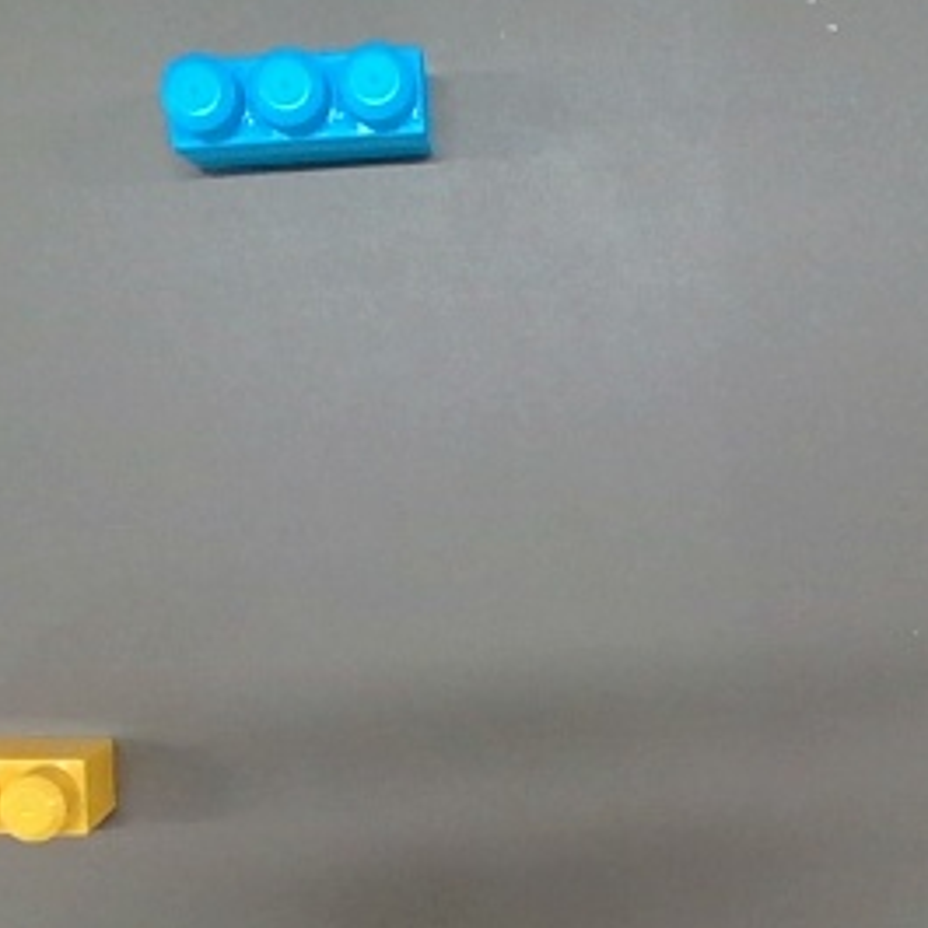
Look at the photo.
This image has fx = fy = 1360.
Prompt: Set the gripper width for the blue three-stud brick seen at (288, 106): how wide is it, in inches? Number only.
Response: 1.6

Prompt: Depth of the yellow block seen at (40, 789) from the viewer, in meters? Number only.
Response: 0.521

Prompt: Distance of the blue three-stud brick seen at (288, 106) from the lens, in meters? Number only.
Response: 0.487

